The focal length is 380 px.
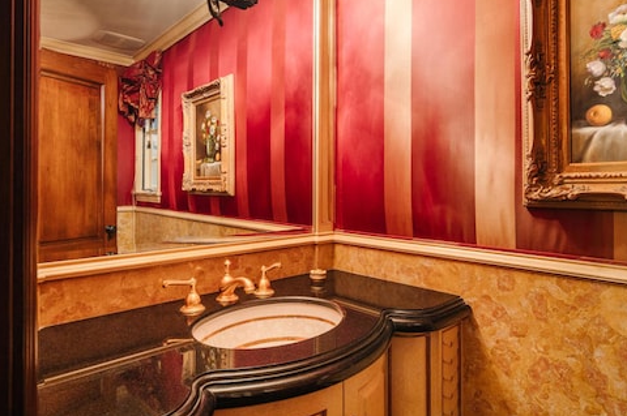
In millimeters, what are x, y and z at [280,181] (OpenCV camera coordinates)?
(-142, -117, 1636)

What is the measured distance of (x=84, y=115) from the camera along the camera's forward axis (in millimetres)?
1113

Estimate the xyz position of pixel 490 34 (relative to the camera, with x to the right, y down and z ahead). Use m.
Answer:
(0.57, -0.56, 1.16)

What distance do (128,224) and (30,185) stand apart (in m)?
0.94

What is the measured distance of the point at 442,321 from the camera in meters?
1.15

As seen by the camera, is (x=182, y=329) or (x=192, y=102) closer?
(x=182, y=329)

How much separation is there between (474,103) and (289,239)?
2.86 feet

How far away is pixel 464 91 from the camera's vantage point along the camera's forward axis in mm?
1237

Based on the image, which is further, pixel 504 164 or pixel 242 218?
pixel 242 218

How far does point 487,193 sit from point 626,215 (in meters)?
0.36

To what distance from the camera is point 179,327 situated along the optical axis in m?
1.07

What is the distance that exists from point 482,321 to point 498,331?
0.05 meters

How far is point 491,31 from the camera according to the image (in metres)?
1.16

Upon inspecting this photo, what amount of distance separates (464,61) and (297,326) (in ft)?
3.47

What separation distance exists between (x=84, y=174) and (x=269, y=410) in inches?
32.9

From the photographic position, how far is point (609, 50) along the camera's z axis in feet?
3.09

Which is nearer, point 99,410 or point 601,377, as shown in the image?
point 99,410

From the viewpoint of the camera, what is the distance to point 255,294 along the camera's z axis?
1322 millimetres

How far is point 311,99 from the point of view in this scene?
64.8 inches

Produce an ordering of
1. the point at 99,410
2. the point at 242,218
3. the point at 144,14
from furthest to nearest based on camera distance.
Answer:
1. the point at 242,218
2. the point at 144,14
3. the point at 99,410

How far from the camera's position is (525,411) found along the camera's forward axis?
115cm

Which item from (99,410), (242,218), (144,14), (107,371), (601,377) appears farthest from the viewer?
(242,218)

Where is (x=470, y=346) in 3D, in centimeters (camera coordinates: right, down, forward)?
(53, 46, 127)
